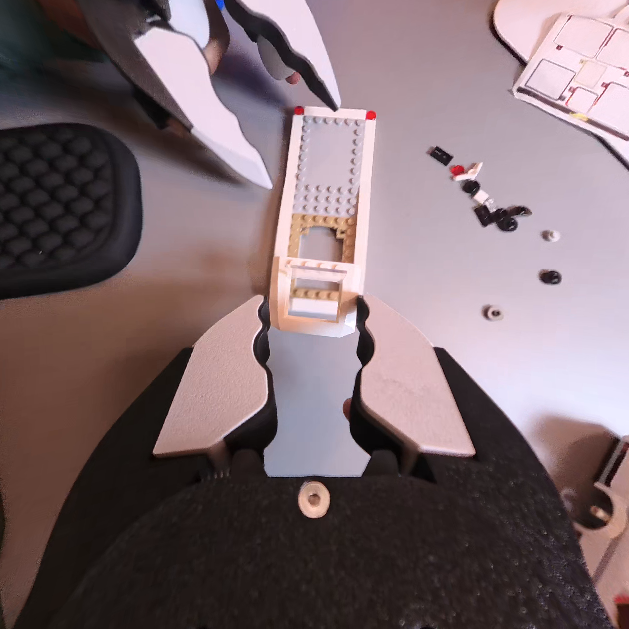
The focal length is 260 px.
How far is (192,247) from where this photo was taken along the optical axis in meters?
0.202

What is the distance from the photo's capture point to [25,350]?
0.195 meters

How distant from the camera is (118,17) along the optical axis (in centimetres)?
12.6

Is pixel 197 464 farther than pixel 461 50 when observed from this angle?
No

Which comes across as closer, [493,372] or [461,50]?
[493,372]

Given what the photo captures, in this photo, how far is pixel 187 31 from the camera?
152 mm

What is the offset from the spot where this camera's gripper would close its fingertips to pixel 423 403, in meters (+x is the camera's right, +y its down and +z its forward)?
(0.030, 0.033, -0.072)

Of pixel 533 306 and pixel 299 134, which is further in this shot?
pixel 299 134

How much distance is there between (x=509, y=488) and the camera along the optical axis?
5.5cm

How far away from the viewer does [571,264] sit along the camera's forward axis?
19.2 centimetres

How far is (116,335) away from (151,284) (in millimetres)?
45

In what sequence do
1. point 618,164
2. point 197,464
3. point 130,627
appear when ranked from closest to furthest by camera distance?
1. point 130,627
2. point 197,464
3. point 618,164

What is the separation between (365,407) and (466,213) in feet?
0.631

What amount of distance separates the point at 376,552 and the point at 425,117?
26.9 cm

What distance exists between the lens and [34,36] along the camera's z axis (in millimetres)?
199

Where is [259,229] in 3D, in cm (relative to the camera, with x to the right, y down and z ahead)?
(-4.2, -6.5, 20.3)

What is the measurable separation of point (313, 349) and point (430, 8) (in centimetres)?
30.2

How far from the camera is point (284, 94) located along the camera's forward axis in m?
0.217

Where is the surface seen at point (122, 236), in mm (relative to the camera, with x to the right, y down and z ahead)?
(-139, -57, 191)

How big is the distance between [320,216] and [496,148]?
14.8 centimetres

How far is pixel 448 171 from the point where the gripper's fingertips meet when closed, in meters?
0.158

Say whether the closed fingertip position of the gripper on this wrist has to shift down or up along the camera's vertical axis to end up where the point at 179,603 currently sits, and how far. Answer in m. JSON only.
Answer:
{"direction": "down", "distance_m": 0.050}

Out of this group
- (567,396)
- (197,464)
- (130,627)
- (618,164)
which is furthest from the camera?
(618,164)

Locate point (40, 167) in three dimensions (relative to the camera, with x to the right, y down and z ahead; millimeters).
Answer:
(-199, -107, 192)

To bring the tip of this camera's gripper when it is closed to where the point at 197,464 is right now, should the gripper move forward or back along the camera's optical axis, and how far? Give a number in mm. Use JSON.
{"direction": "back", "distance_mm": 85}

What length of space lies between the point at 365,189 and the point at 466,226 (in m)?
0.081

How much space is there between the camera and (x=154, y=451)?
0.061 m
